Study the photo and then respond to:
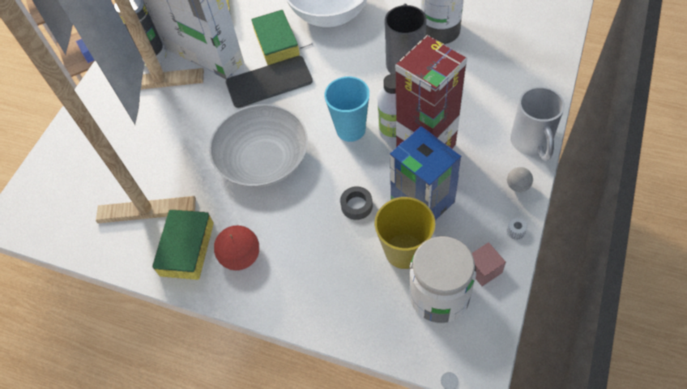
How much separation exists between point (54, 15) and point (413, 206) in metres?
0.54

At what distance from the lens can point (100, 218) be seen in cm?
102.0

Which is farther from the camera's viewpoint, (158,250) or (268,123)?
(268,123)

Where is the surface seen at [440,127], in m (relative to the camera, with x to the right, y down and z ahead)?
(0.145, -0.100, 0.950)

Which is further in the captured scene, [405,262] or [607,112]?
[607,112]

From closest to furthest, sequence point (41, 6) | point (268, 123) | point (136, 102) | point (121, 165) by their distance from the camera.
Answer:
point (41, 6), point (121, 165), point (136, 102), point (268, 123)

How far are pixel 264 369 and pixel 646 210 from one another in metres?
1.28

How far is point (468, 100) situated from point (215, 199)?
46.3cm

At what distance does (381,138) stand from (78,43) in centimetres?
152.6

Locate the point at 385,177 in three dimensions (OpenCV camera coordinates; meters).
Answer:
(0.068, -0.027, 1.032)

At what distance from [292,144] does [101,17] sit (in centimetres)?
35.2

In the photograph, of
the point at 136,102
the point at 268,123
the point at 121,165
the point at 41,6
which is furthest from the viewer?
the point at 268,123

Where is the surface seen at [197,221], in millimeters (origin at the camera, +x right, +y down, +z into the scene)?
(-225, 42, 976)

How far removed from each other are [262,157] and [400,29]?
1.103ft

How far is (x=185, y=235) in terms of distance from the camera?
96.5cm

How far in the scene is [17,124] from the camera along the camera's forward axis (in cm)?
239.5

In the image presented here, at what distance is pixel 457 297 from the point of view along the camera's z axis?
0.82 m

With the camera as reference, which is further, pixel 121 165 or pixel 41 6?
pixel 121 165

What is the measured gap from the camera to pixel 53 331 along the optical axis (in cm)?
195.0

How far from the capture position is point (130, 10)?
102.2cm

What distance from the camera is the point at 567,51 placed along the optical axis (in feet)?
3.74

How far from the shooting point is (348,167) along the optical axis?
1048mm

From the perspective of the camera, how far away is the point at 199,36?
1.10 metres
